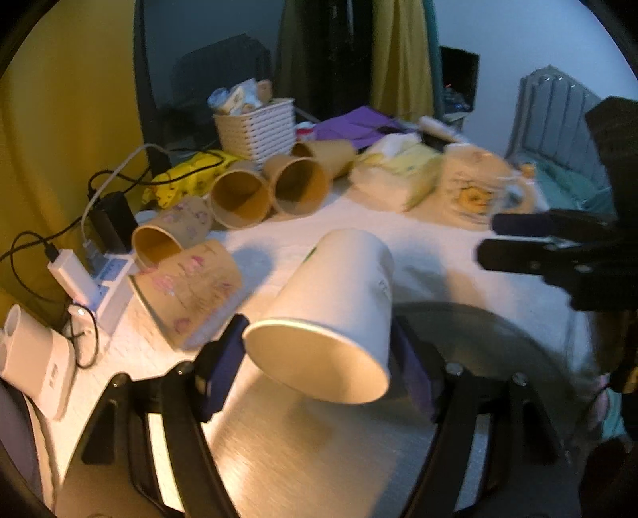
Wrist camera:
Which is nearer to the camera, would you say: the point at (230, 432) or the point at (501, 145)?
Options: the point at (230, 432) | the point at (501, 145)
the point at (230, 432)
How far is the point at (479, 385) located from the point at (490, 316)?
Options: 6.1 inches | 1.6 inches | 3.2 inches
6.1 inches
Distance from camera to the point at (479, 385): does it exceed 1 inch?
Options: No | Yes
Yes
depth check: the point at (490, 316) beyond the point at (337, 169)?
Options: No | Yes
No
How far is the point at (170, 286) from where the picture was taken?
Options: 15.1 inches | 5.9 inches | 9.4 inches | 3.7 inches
5.9 inches
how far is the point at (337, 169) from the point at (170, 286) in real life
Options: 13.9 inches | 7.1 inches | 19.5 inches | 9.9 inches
9.9 inches
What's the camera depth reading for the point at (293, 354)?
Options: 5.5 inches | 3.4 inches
3.4 inches
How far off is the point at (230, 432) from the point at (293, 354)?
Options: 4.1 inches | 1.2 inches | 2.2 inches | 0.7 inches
4.1 inches
